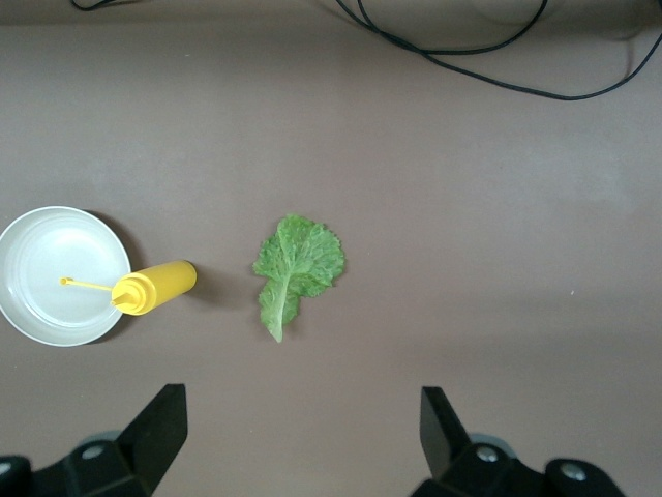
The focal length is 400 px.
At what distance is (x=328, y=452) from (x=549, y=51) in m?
0.658

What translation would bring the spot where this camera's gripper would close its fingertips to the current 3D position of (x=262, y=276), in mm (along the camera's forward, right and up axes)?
(416, -92, 21)

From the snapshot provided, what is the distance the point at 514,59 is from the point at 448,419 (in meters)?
0.578

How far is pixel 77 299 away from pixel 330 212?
1.279ft

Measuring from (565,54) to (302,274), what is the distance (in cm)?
47.8

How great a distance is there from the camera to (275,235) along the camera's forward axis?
57.2cm

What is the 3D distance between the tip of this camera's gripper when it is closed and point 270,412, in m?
0.473

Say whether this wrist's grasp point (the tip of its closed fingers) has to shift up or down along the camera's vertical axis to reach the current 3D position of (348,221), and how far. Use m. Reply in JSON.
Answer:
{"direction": "up", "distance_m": 0.101}

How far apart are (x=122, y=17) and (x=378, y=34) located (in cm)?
35.8

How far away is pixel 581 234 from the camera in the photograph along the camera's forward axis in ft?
1.864

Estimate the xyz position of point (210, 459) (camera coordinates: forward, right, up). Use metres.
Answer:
(0.599, -0.186, -0.315)

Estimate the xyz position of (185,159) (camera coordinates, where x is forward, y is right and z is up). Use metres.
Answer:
(0.568, -0.210, 0.128)

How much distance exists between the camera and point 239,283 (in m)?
0.580

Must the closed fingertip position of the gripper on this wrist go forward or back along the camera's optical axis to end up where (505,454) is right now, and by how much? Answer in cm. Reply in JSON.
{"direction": "back", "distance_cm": 5.8}

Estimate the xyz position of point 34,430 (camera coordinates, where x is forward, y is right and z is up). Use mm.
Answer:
(599, -451, -272)

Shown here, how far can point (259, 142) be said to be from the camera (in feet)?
1.854

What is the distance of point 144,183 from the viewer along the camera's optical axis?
0.571m

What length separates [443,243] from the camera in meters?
0.572

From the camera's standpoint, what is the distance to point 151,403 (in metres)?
0.132

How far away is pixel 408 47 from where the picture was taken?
55.3 centimetres

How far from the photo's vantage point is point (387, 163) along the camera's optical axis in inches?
22.26

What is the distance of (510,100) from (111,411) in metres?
0.737
